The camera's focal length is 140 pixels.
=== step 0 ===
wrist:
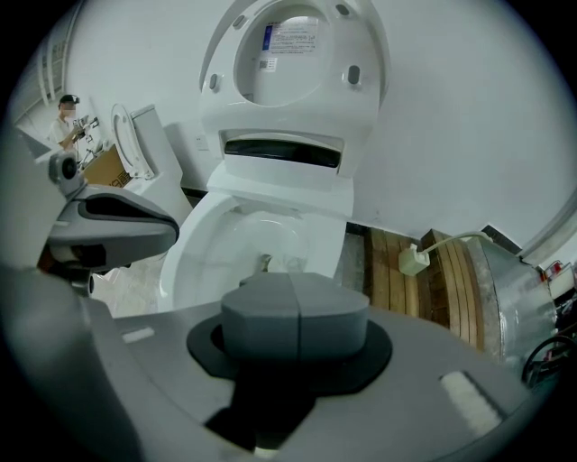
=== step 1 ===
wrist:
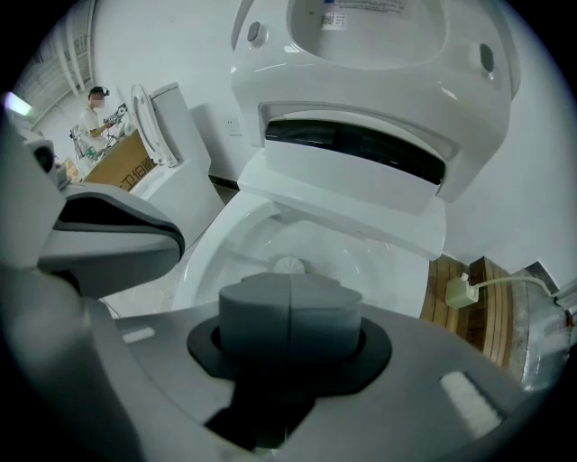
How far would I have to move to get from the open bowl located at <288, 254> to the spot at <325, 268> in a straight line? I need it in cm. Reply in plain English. I get 10cm.
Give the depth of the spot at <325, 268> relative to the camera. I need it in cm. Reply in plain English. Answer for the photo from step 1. Looks like 34cm.
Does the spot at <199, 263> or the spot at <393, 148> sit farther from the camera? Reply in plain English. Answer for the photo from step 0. The spot at <393, 148> is the farther one.
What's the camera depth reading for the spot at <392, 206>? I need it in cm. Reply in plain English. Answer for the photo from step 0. Its depth is about 54cm.
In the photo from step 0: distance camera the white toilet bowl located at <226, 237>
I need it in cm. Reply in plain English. That's 41cm.
